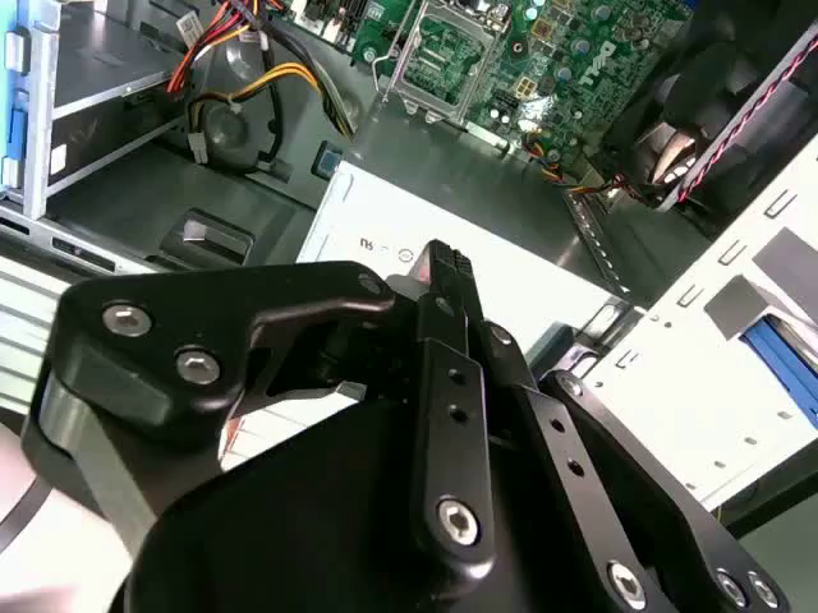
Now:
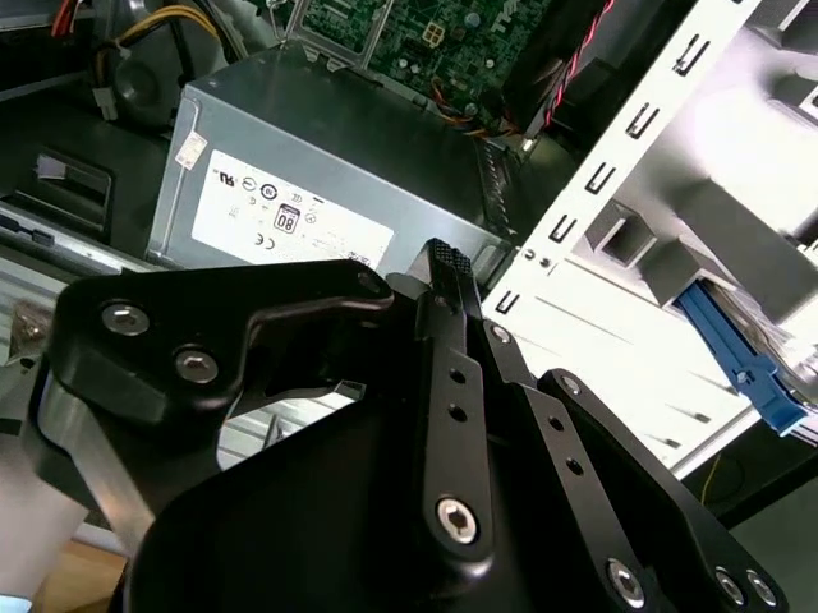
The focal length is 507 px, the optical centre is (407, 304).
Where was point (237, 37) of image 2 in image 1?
[333, 88]
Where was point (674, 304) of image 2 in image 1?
[740, 339]
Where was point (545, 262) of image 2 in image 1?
[668, 324]
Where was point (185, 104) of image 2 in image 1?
[339, 177]
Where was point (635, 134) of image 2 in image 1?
[772, 216]
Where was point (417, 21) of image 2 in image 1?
[508, 73]
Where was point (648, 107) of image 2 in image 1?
[787, 193]
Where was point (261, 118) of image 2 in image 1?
[407, 190]
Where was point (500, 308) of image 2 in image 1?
[619, 364]
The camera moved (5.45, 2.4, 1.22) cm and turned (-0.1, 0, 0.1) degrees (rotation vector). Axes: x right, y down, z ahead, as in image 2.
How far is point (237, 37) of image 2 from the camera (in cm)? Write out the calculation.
Same point in image 1: (333, 88)
Lens distortion: small
Corrected for the turn = (333, 88) rotated by (0.1, 0, -0.1) degrees = (333, 87)
Parallax in x = 333 - 237 = 96 px
Pixels from centre = 333 - 407 = -74 px
Depth = (focal length · move right - pixels from centre · move ahead) / parallax = (507 · 5.45 - (-74) · 1.22) / 96 = (2763.15 - (-90.28)) / 96 = 2853.43 / 96 = 29.7 cm
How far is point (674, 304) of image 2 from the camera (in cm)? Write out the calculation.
Same point in image 1: (740, 339)
Lens distortion: small
Corrected for the turn = (740, 339) rotated by (0.1, 0, -0.1) degrees = (740, 338)
Parallax in x = 740 - 674 = 66 px
Pixels from centre = 740 - 407 = 333 px
Depth = (focal length · move right - pixels from centre · move ahead) / parallax = (507 · 5.45 - 333 · 1.22) / 66 = (2763.15 - 406.26) / 66 = 2356.89 / 66 = 35.7 cm
